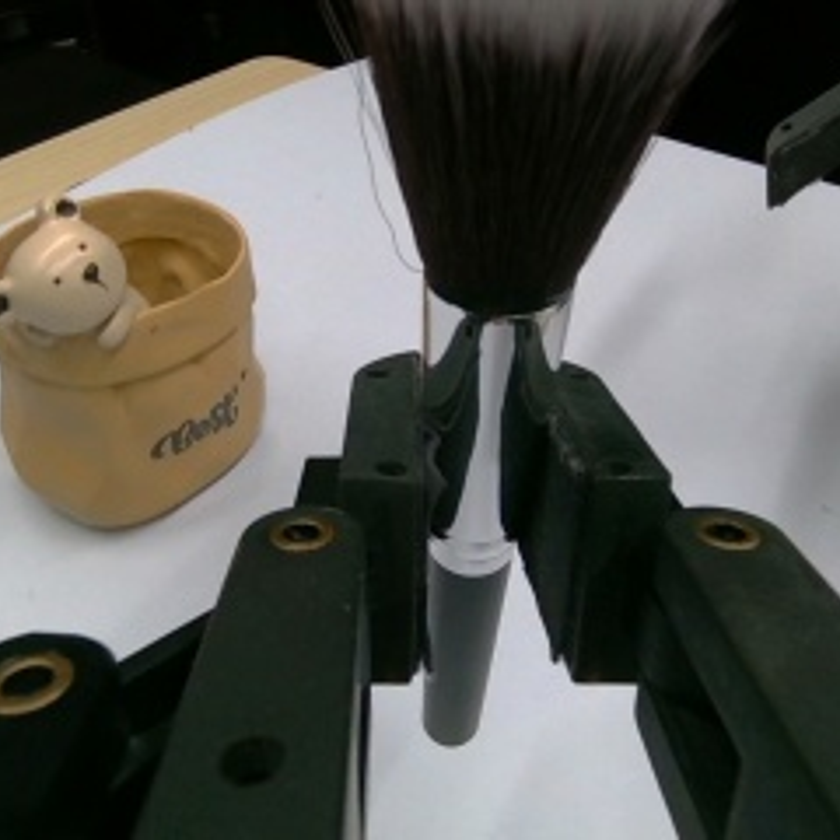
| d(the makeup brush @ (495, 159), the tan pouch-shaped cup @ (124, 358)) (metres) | 0.157 |
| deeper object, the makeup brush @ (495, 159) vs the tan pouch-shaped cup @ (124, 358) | tan pouch-shaped cup |
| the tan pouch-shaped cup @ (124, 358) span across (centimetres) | 7.2 |
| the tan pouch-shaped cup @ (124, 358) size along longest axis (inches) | 4.0 |
